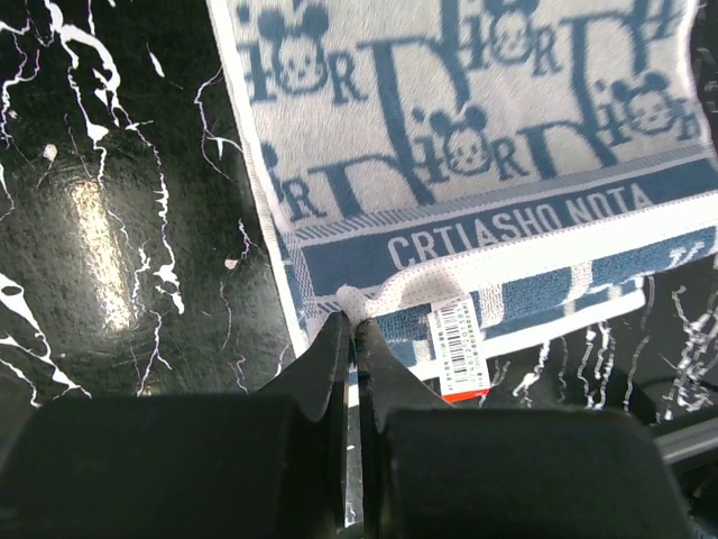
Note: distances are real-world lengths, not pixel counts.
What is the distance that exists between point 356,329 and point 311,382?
47 millimetres

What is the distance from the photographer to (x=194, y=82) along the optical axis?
0.197 meters

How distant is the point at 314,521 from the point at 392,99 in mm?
198

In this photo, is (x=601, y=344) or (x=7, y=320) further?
(x=601, y=344)

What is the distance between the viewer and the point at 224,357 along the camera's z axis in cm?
23.8

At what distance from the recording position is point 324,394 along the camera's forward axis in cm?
8.2

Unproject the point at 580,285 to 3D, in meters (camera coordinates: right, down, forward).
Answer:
(0.086, 0.005, 0.170)

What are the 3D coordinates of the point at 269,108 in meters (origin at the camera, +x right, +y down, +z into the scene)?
(-0.043, -0.078, 0.205)

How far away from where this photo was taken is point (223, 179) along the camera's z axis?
0.212m

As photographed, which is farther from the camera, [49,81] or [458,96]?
[458,96]

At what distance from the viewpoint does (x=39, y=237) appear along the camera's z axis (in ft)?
0.640

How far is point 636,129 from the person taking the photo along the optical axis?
0.258 m

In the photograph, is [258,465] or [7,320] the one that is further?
[7,320]

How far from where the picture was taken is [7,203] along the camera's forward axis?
0.616 feet

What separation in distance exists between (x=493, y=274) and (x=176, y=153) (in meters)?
0.152

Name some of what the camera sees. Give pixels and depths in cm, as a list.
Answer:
- glossy table (102,241): 20.4 cm

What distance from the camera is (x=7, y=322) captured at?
20.1 cm

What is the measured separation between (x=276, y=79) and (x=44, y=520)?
0.668 ft
